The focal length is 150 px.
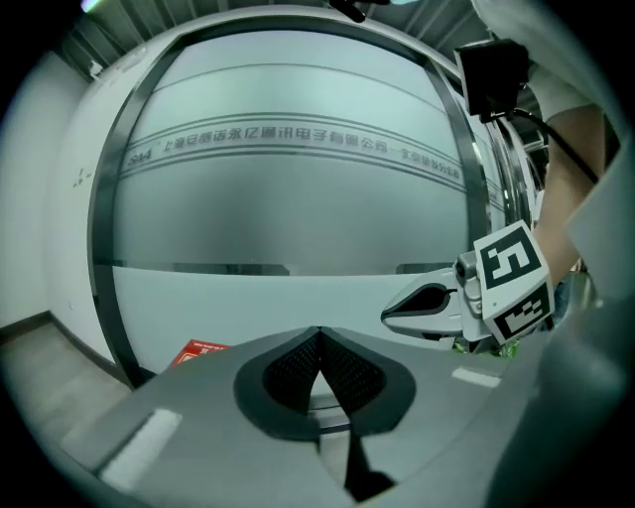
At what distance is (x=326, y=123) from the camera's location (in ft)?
1.614

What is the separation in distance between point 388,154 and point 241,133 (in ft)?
1.986

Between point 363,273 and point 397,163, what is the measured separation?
0.499 m

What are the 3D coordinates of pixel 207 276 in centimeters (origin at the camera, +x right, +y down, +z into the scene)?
(-40.2, 8.3, 47.5)

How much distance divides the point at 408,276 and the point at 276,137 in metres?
0.775

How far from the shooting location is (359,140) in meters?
0.516

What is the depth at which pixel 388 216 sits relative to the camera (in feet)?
1.825

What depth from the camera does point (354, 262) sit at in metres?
0.550

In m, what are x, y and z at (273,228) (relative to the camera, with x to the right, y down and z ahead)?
(-0.152, -0.086, 0.499)

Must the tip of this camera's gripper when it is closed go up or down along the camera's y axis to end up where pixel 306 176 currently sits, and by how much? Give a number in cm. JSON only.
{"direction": "up", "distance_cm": 33.2}

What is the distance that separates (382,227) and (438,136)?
703mm

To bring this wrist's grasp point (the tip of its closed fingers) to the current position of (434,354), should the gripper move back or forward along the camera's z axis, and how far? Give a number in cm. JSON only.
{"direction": "back", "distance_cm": 5.9}

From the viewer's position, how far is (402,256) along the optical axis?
1.901 ft

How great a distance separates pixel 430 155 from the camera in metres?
0.571

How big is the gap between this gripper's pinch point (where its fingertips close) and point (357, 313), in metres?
0.502

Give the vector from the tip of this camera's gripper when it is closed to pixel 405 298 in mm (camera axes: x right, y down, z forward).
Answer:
(109, 6, 70)

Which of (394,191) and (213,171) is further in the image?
(394,191)

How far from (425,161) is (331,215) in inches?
22.45

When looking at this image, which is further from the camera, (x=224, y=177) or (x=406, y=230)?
(x=406, y=230)

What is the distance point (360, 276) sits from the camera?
1.828 feet

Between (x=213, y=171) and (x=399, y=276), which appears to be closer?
(x=213, y=171)

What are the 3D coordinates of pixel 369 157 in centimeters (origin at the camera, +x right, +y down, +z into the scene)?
(21.0, -39.1, 52.7)

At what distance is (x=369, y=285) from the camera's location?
0.560m

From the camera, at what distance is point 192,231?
0.457m
